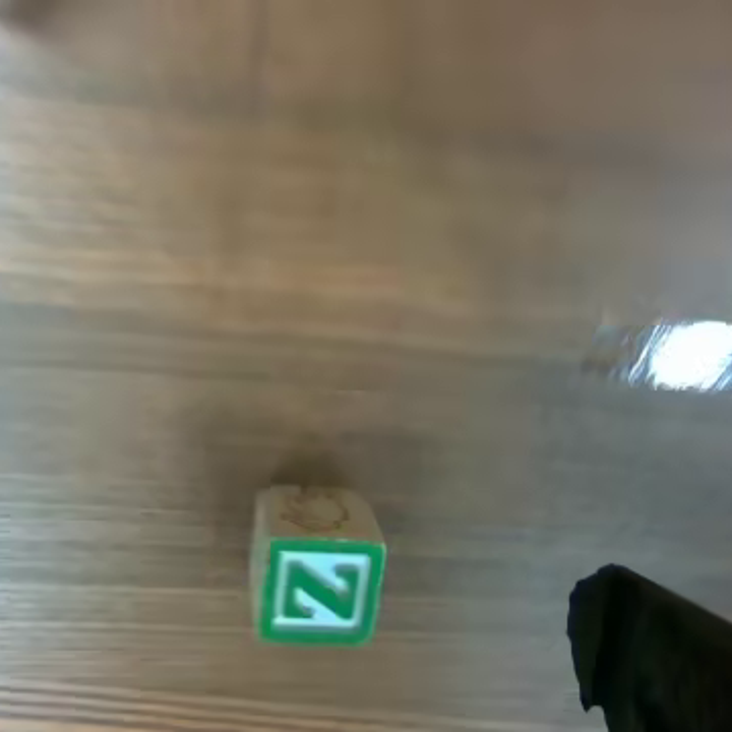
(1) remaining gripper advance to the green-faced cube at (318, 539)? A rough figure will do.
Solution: The green-faced cube at (318, 539): 6 centimetres.
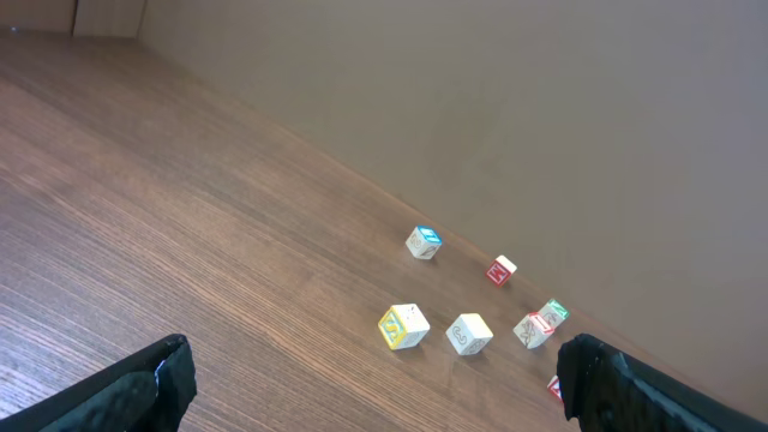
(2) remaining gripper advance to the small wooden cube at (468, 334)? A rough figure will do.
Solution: The small wooden cube at (468, 334): 22 centimetres.
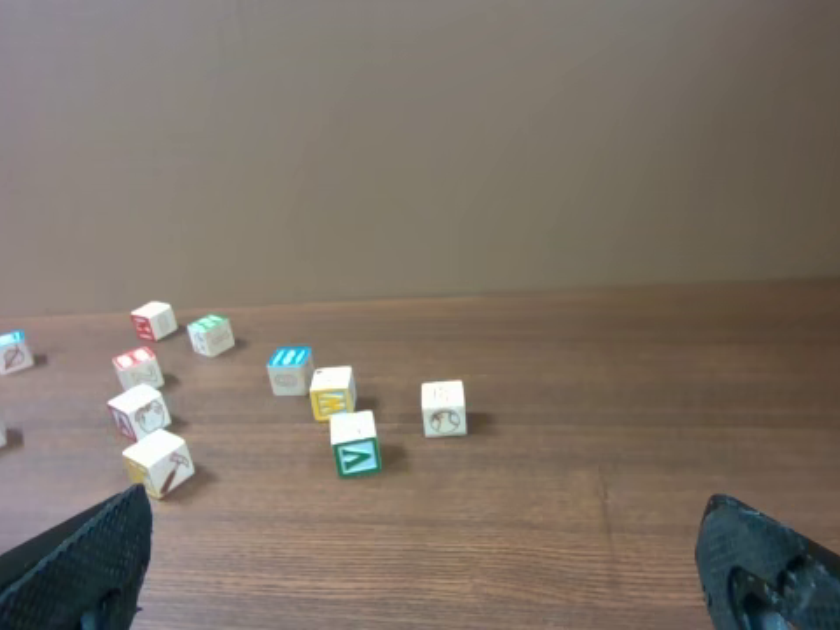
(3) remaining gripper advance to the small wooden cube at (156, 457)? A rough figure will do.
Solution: The small wooden cube at (156, 457): 22 centimetres.
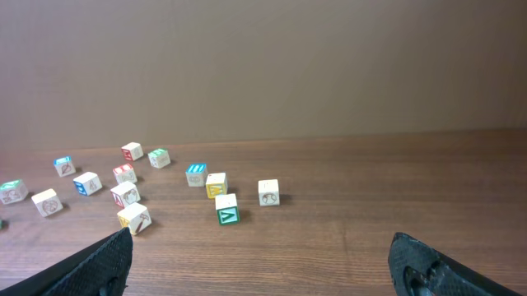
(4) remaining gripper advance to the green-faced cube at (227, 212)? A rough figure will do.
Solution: The green-faced cube at (227, 212): 23 centimetres.
